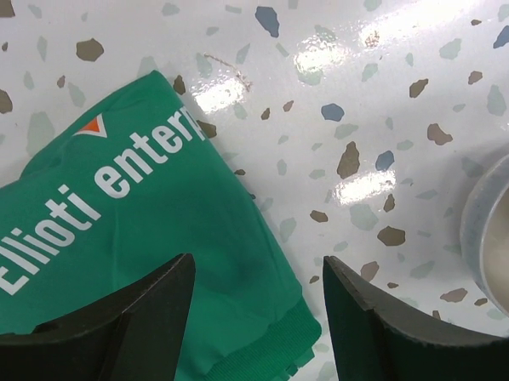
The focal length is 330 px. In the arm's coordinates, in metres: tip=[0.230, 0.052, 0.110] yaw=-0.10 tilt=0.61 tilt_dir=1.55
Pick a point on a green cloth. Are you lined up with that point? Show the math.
Green cloth: pixel (129, 191)
Spot straight below the gripper: (271, 207)
Offset right in the picture ≈ -0.074 m
Offset up in the picture ≈ 0.024 m
Picture right, in the arm's axes = (cos(yaw), sin(yaw)) = (cos(-0.10), sin(-0.10)) = (0.995, -0.100)
Picture up, in the arm's axes = (-sin(yaw), cos(yaw)) = (0.100, 0.995)
Move = offset right · picture right + offset up · picture up = -0.074 · (0.995, -0.100) + 0.024 · (0.100, 0.995) = (-0.071, 0.031) m
Target = tip + move = (0.230, 0.052) + (-0.071, 0.031) = (0.159, 0.083) m
Length of the move = √((-0.071)² + 0.031²) = 0.077 m
Lined up (within 0.02 m)? 0.077 ≥ 0.02, so no
